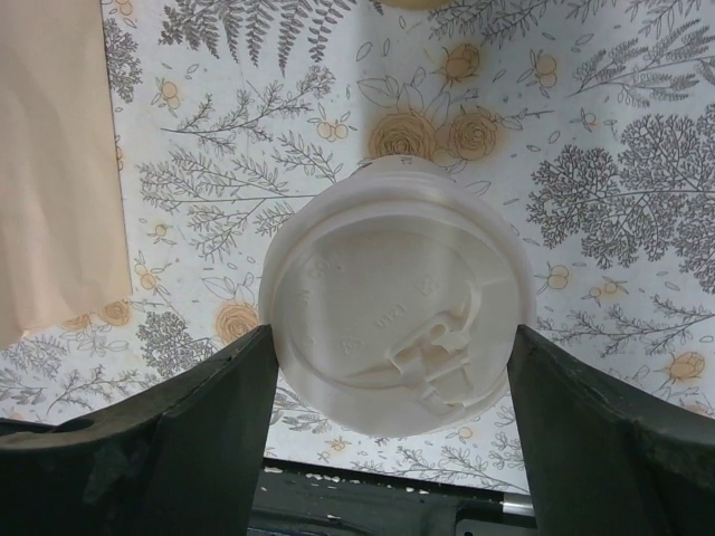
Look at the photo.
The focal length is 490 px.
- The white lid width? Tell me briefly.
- The breadth of the white lid is about 8.1 centimeters.
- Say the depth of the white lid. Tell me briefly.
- The distance from the camera to the white lid is 13.9 centimeters.
